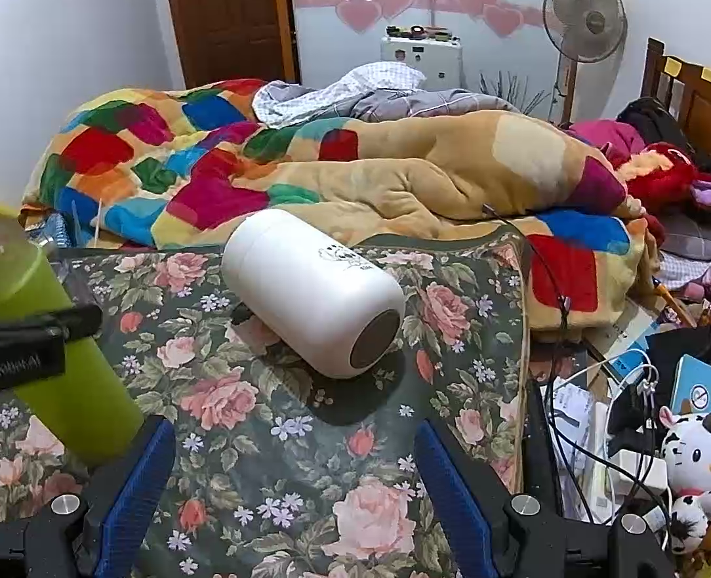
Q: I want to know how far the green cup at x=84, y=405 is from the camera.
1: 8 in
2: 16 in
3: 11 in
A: 1
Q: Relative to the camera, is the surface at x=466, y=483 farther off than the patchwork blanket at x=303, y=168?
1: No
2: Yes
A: 1
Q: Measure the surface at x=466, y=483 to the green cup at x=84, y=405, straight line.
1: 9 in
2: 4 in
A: 1
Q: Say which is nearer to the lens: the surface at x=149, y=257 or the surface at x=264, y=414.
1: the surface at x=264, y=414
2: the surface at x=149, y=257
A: 1
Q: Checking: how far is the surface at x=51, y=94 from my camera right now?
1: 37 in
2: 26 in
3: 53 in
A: 3
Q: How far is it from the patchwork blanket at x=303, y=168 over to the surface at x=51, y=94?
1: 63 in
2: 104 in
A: 1
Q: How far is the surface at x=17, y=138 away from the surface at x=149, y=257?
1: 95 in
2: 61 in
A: 2
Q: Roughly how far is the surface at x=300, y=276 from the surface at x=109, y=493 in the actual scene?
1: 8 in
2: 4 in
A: 1
